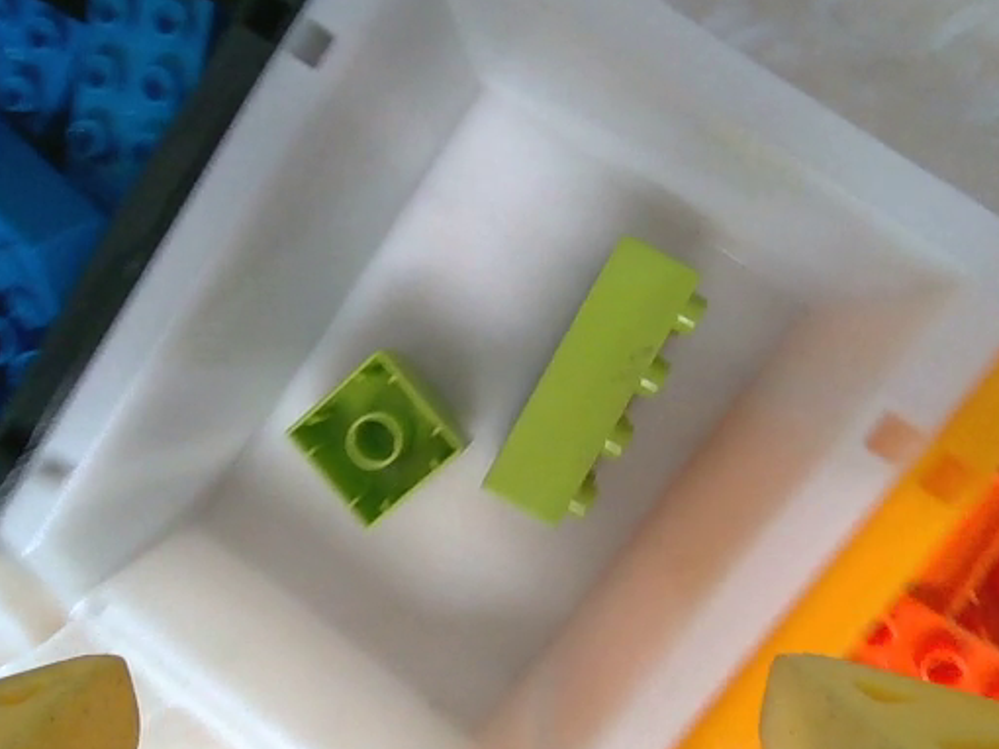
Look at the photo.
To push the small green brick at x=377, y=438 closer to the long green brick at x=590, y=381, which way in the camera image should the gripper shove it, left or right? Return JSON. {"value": "right"}
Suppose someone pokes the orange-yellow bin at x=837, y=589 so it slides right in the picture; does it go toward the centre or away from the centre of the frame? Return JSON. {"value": "away from the centre"}
